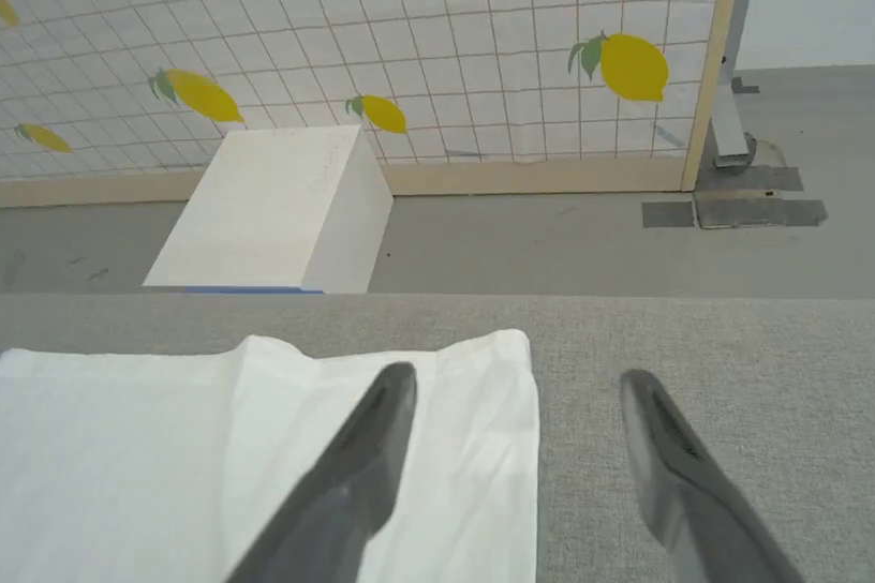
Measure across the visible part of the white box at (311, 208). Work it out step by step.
Actual size ≈ 28.6 cm
Edge pixels: (187, 204), (390, 211)
Size in the image = √((390 - 187)² + (211 - 204)²) = 203 px
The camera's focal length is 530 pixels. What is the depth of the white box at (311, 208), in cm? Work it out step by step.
Distance from the camera = focal length · actual size / size in the image = 530 · 28.6 / 203 = 74.7 cm
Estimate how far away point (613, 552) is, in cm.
20.8
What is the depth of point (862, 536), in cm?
19.9
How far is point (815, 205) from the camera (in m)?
0.735
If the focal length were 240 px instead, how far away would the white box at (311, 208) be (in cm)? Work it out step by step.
Distance from the camera = focal length · actual size / size in the image = 240 · 28.6 / 203 = 33.8 cm
